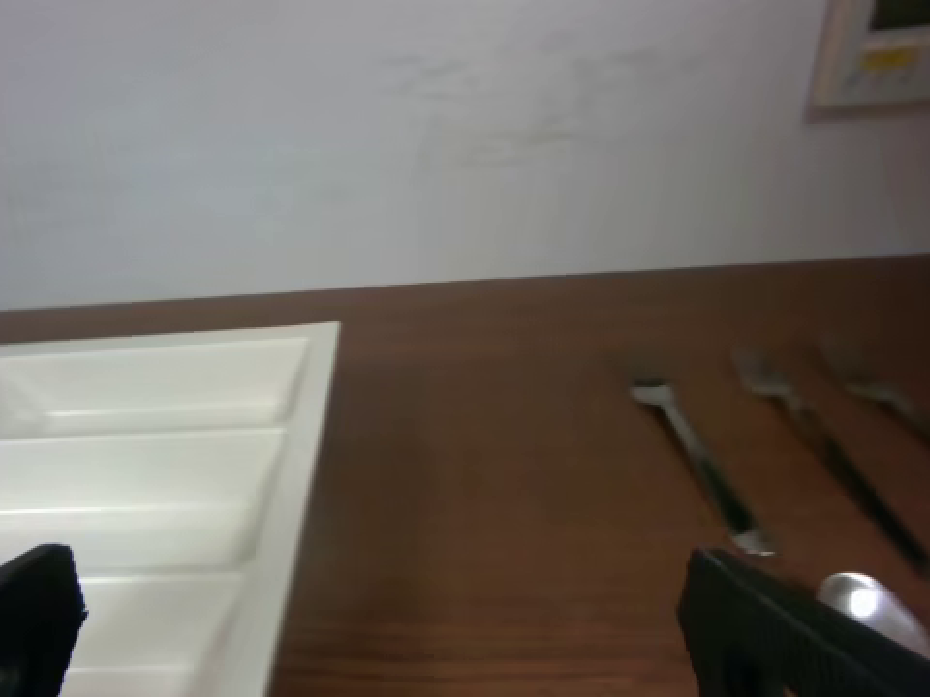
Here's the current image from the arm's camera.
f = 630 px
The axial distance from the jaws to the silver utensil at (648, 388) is 30.9 centimeters.
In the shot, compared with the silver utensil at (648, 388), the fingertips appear lower.
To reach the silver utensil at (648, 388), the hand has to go right.
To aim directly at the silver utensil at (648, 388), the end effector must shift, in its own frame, down.
